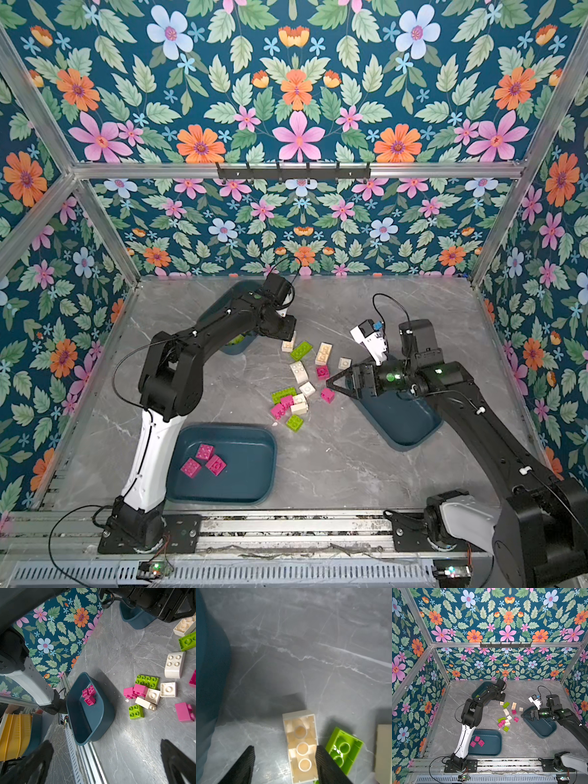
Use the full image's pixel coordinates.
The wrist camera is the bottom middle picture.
**Question:** How far must the arm move sideways so the gripper is aligned with the upside-down cream brick near column 301, row 748? Reply in plain English.
**Answer:** Seen from the wrist camera, the upside-down cream brick near column 301, row 748 is offset from the fingertips by 0.6 inches to the right.

**Question:** What's the camera's distance to the green brick near column 343, row 748? Reply in plain English.
**Answer:** The camera sees the green brick near column 343, row 748 at a depth of 5.0 inches.

**Question:** How far forward along the gripper's axis does the upside-down cream brick near column 301, row 748 sit relative to the gripper's fingertips? Reply in plain English.
**Answer:** Ignoring sideways offset, the upside-down cream brick near column 301, row 748 is ahead of the fingertips along the approach axis by 0.5 inches.

**Question:** Would the gripper have to move left or right to meet the green brick near column 343, row 748? Reply in plain English.
**Answer:** Relative to my fingers, the green brick near column 343, row 748 is on my right.

